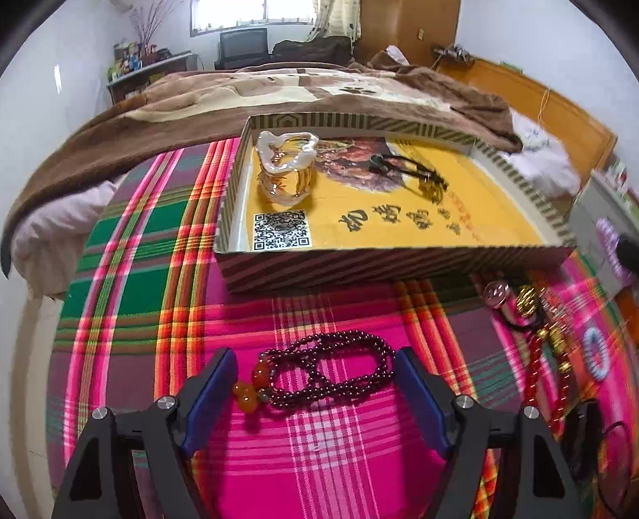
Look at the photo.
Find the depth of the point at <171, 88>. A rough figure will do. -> about 60 centimetres
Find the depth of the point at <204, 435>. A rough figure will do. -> about 6 centimetres
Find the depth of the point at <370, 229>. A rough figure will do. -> about 18 centimetres
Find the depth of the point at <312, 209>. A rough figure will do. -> about 19 centimetres
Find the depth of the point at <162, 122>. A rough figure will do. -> about 45 centimetres
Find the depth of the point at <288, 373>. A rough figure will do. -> about 11 centimetres
